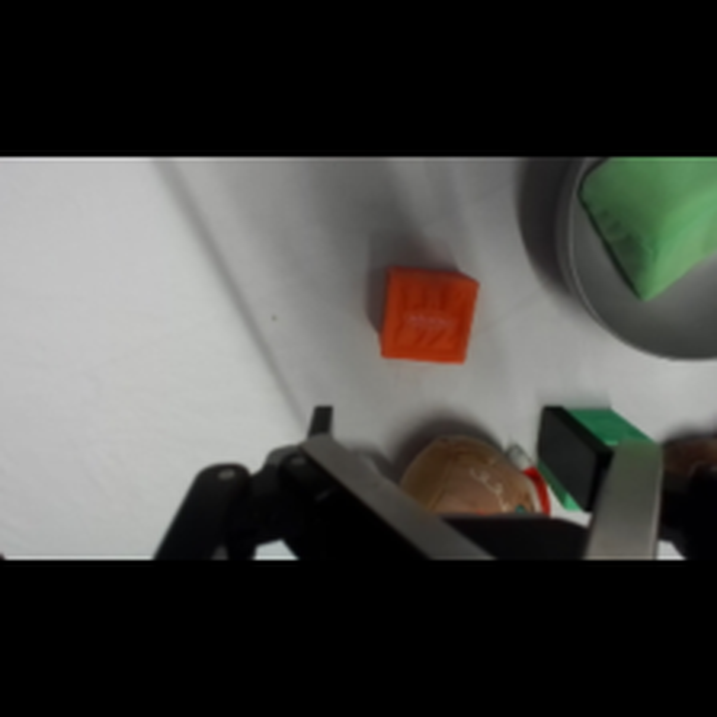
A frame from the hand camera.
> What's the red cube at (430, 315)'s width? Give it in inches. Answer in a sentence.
The true width of the red cube at (430, 315) is 2.3 in.
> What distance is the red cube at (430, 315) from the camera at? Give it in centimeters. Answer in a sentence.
The red cube at (430, 315) is at a depth of 24.7 cm.
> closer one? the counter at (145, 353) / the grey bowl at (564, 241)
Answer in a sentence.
Of the counter at (145, 353) and the grey bowl at (564, 241), nearest the camera position is the grey bowl.
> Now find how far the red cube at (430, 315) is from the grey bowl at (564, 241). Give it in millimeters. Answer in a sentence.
In the real scene, the grey bowl at (564, 241) and the red cube at (430, 315) are separated by 89 mm, point to point.
